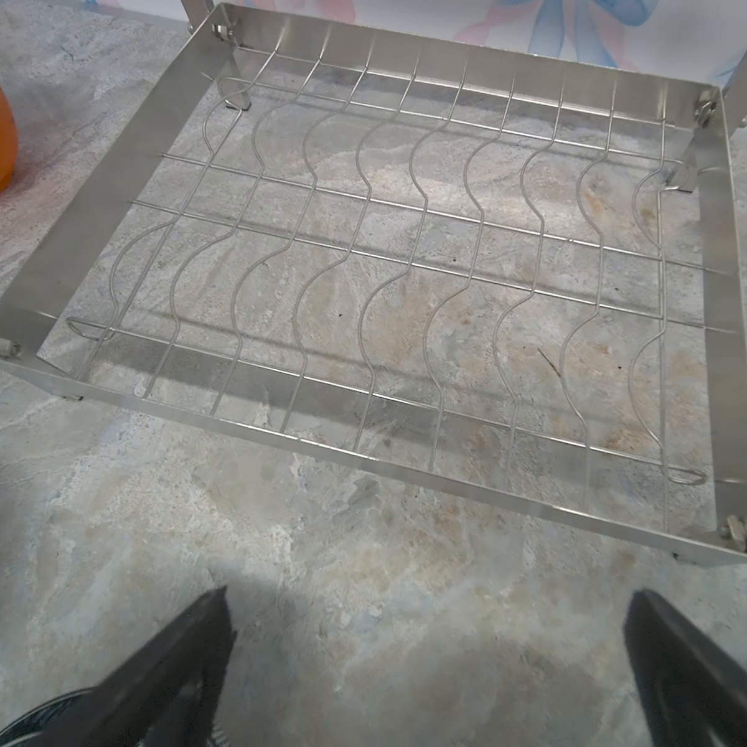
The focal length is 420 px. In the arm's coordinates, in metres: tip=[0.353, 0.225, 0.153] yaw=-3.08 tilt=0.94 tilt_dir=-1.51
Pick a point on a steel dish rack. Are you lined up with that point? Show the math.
Steel dish rack: pixel (382, 259)
Where the gripper would land if lowered straight down: (423, 605)
Error right in the picture ≈ -0.031 m
Error up in the picture ≈ 0.209 m
Picture right, in the arm's axes = (cos(yaw), sin(yaw)) = (cos(-3.08), sin(-3.08)) = (-0.998, -0.062)
Picture up, in the arm's axes = (-sin(yaw), cos(yaw)) = (0.062, -0.998)
Move = error right × picture right + error up × picture up = -0.031 × (-0.998, -0.062) + 0.209 × (0.062, -0.998) = (0.044, -0.207) m
Goal = tip + move = (0.353, 0.225) + (0.044, -0.207) = (0.397, 0.018) m
Length of the move = √(0.044² + (-0.207)²) = 0.212 m
Lined up (within 0.02 m)? 0.212 ≥ 0.02, so no
